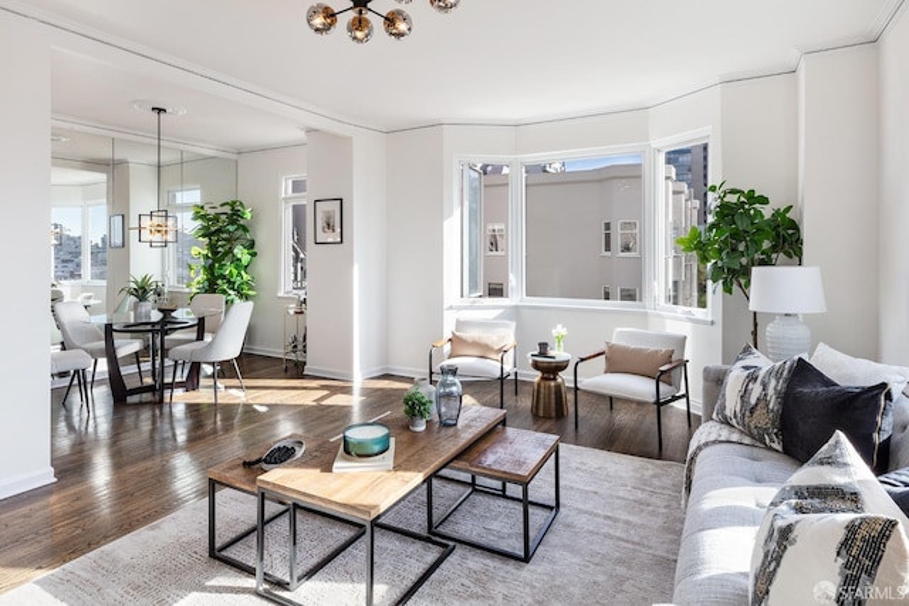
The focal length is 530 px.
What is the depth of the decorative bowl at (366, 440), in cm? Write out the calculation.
Edge pixels: (342, 439), (390, 439)
Physical size ≈ 20.2 cm
Apparent size = 390 - 342 = 48 px
Depth = focal length × physical size / apparent size = 530 × 20.2 / 48 = 223.0 cm
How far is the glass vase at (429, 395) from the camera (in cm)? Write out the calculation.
Edge pixels: (414, 379), (435, 419)
Physical size ≈ 23.4 cm
Apparent size = √((435 - 414)² + (419 - 379)²) = 45 px
Depth = focal length × physical size / apparent size = 530 × 23.4 / 45 = 275.6 cm
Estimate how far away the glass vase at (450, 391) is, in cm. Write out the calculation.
Edge pixels: (449, 364), (449, 426)
Physical size ≈ 31.6 cm
Apparent size = 426 - 364 = 62 px
Depth = focal length × physical size / apparent size = 530 × 31.6 / 62 = 270.1 cm
